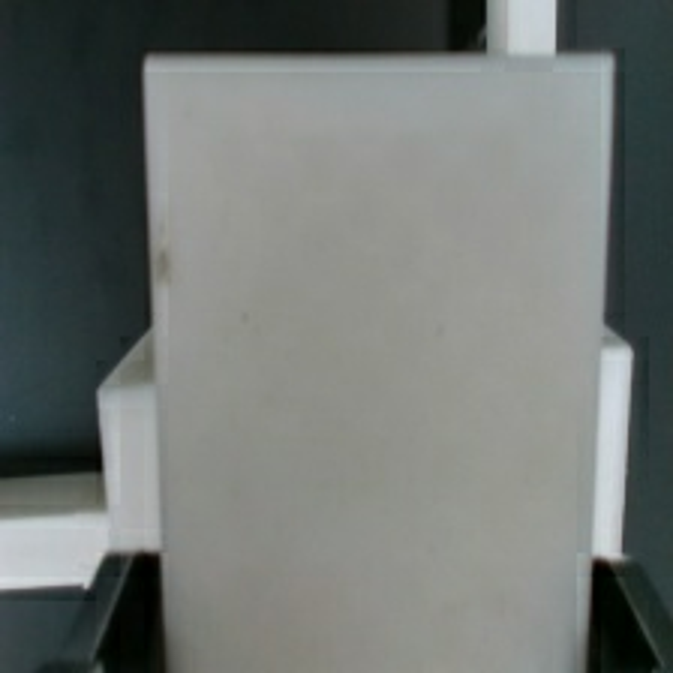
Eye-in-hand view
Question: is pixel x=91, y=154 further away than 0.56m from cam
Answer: no

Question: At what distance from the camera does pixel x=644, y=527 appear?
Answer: That's 25.7cm.

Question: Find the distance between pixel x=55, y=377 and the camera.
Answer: The depth is 24.6cm.

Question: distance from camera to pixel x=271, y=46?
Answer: Estimated at 22.6cm.

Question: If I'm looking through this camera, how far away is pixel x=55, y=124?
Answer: Depth: 23.0cm.

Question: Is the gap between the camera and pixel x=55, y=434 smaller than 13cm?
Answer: no

